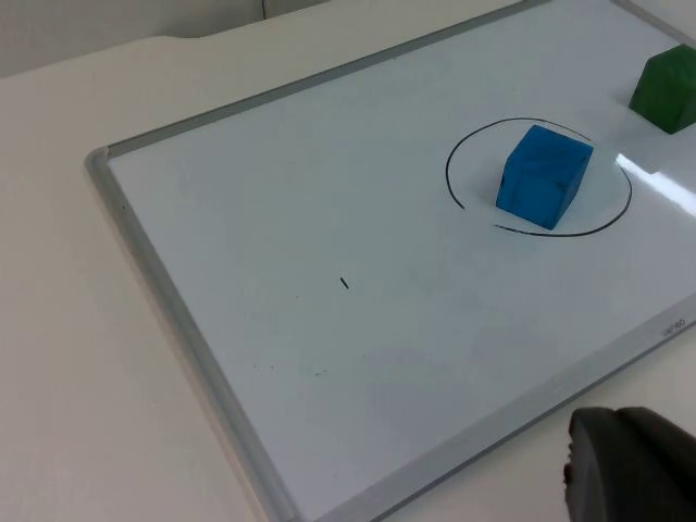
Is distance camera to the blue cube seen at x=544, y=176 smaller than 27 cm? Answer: No.
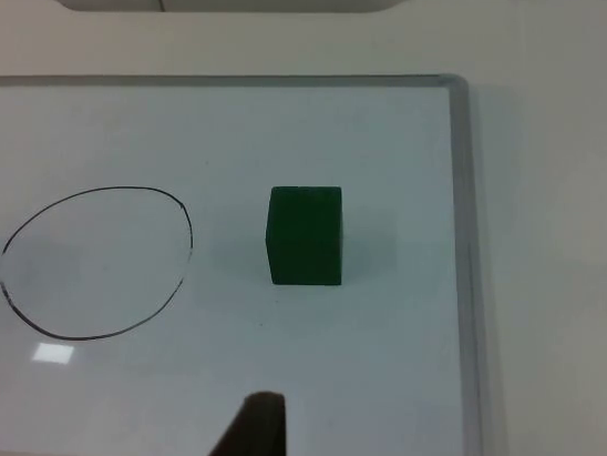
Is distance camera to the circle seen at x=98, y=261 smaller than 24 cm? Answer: No.
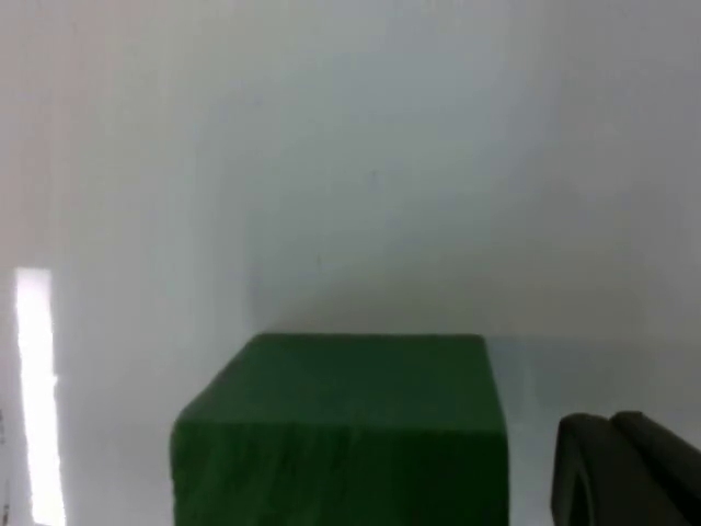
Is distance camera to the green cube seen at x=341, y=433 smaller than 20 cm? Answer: Yes.
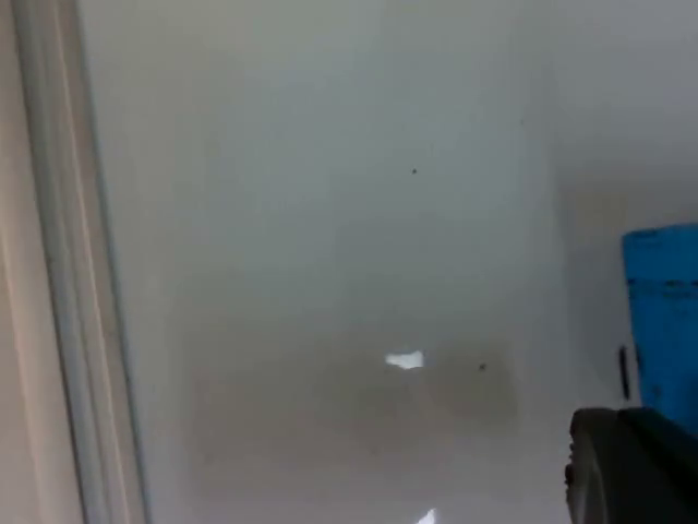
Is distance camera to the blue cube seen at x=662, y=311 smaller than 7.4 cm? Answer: No.
